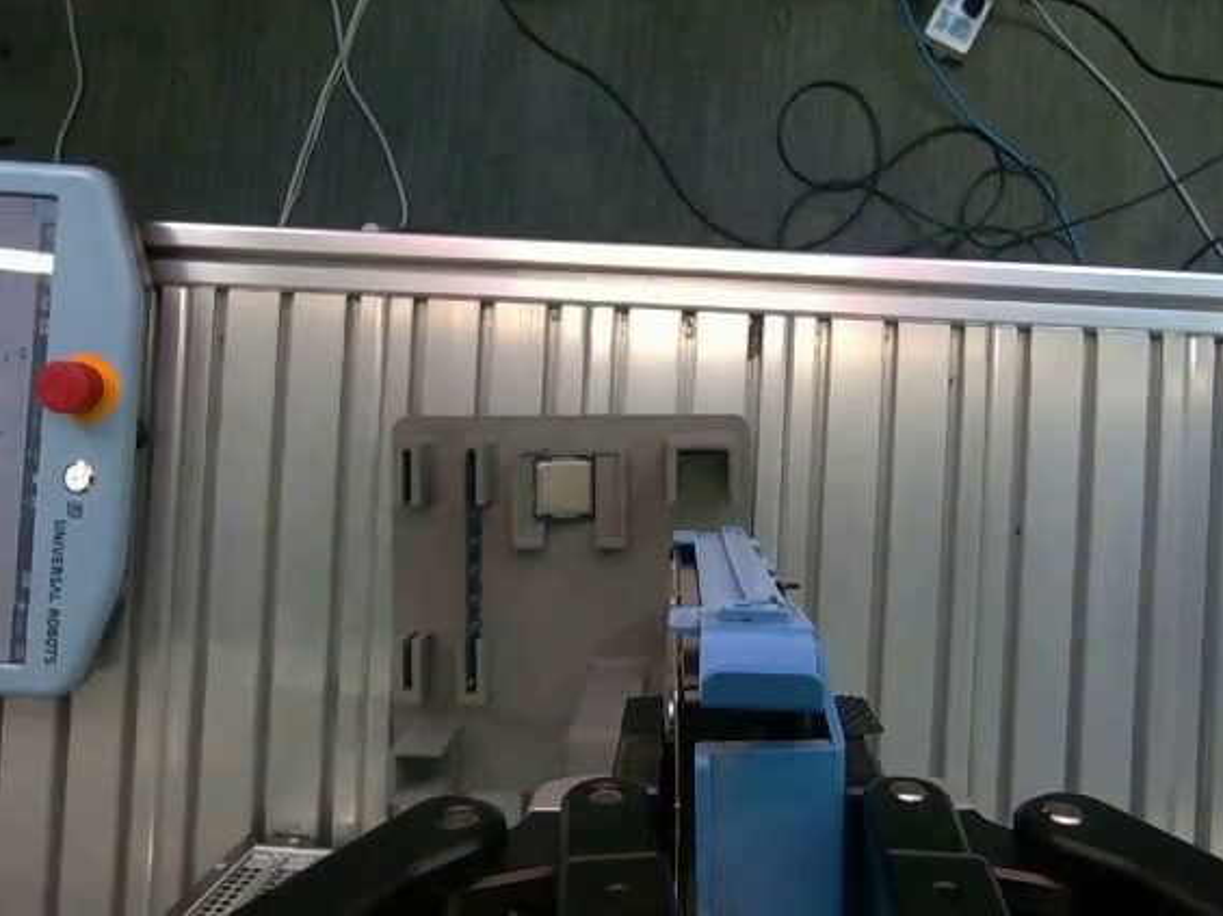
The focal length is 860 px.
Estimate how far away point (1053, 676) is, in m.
0.507
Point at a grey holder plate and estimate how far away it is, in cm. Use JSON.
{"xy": [646, 548], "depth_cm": 49.7}
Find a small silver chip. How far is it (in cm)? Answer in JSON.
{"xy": [568, 490], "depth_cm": 49.1}
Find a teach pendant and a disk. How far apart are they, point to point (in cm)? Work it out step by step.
Teach pendant: pixel (53, 442), depth ≈ 47.3 cm
Disk: pixel (747, 622), depth ≈ 14.6 cm
Gap across the image ≈ 36.3 cm
Depth gap = 47.3 − 14.6 = 32.7 cm
Distance = √(gap across the image² + depth gap²) = √(36.3² + 32.7²) = 48.9 cm
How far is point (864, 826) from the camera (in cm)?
11.7
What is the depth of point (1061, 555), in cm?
50.9
